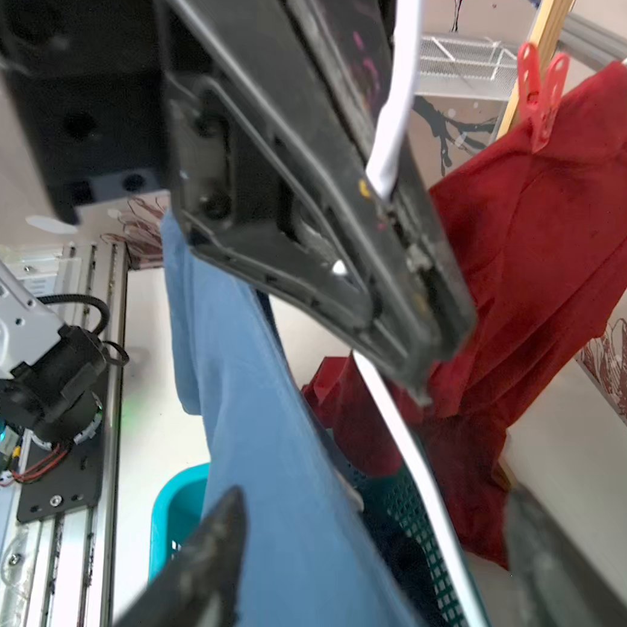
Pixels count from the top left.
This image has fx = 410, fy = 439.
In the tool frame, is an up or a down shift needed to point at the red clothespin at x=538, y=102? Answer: up
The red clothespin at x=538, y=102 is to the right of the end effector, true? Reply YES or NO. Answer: YES
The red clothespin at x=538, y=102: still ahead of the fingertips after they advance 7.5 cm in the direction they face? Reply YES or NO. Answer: YES
